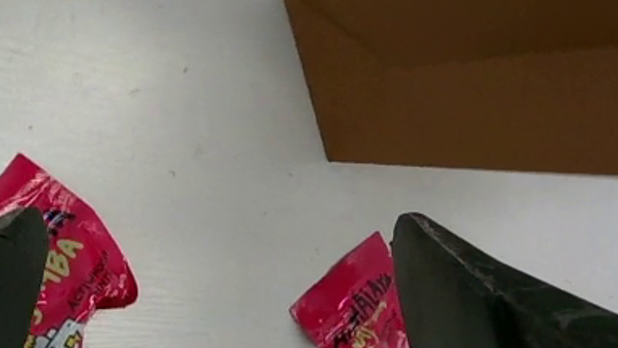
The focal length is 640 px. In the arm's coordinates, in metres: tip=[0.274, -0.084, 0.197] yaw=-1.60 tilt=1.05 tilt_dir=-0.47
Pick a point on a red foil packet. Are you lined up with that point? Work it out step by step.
Red foil packet: at (350, 313)
Where the gripper would land if it went straight down: (2, 195)
Gap right in the picture ~ 0.212 m
Gap up in the picture ~ -0.080 m
Picture right, in the arm's axes = (cos(yaw), sin(yaw)) = (cos(-1.60), sin(-1.60)) = (-0.029, -1.000)
Picture up, in the arm's axes = (-sin(yaw), cos(yaw)) = (1.000, -0.029)
Move = gap right * picture right + gap up * picture up = 0.212 * (-0.029, -1.000) + (-0.080) * (1.000, -0.029) = (-0.086, -0.210) m
Target = tip + move = (0.274, -0.084) + (-0.086, -0.210) = (0.188, -0.294) m
Length of the move = sqrt((-0.086)**2 + (-0.210)**2) = 0.227 m
Lined up (within 0.02 m)? 0.227 >= 0.02, so no
